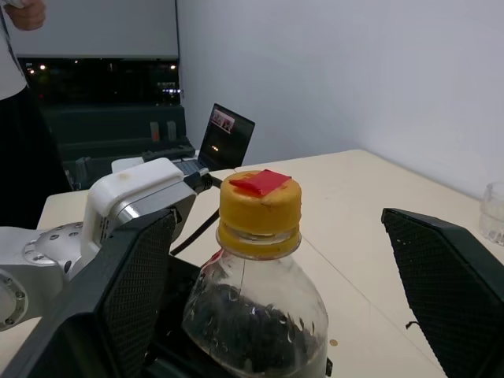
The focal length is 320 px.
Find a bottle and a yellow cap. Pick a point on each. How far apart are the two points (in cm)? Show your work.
Bottle: at (256, 314), depth ~ 11.2 cm
Yellow cap: at (273, 213), depth ~ 9.4 cm
Difference across the image ~ 3.8 cm
Depth difference = 11.2 - 9.4 = 1.8 cm
Distance = sqrt(difference across the image**2 + depth difference**2) = sqrt(3.8**2 + 1.8**2) = 4.2 cm
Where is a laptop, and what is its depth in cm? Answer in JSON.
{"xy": [228, 135], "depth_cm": 94.2}
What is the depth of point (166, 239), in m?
0.095
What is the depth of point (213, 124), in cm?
100.2
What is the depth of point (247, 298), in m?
0.112
